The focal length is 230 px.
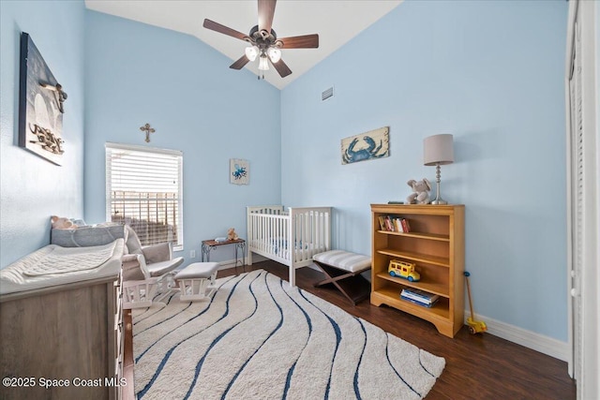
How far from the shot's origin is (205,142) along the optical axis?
3.77m

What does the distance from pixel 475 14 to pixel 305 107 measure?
2.49 metres

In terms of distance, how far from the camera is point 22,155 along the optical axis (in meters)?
1.23

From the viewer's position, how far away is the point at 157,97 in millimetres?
3344

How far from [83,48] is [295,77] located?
297 cm

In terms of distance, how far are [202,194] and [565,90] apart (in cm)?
416

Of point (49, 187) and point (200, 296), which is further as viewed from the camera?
point (200, 296)

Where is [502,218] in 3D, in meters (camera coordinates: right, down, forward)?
(1.74, 0.16, 1.93)

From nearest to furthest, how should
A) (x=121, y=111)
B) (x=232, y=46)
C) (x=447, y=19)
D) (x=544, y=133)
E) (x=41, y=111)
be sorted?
(x=41, y=111)
(x=544, y=133)
(x=447, y=19)
(x=121, y=111)
(x=232, y=46)

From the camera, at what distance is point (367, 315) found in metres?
2.28

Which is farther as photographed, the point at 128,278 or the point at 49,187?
the point at 128,278

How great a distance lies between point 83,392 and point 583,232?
6.23 ft

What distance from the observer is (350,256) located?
2.92 metres

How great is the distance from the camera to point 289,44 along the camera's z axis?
222 cm

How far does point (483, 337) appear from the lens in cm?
191

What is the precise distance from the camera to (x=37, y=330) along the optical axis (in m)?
0.86

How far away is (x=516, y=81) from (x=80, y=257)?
10.9 feet

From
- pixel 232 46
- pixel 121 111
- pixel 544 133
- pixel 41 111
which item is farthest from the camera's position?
pixel 232 46

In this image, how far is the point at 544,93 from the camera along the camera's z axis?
173 centimetres

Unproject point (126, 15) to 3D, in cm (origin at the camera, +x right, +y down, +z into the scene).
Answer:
(-240, -255, 311)

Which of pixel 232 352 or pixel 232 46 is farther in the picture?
pixel 232 46

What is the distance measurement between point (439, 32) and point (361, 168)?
5.31 ft

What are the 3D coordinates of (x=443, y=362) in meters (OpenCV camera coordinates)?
(1.01, 1.15, 1.59)
